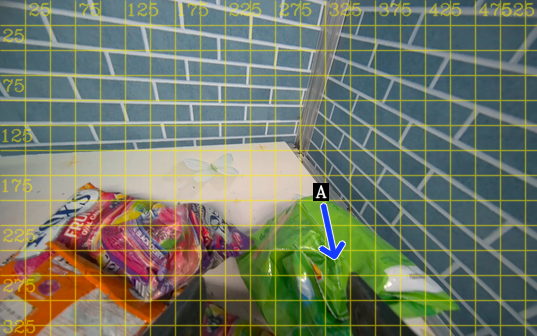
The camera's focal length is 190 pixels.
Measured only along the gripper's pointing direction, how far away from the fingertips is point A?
About 1.7 inches
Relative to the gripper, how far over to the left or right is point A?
1.9 inches to the right
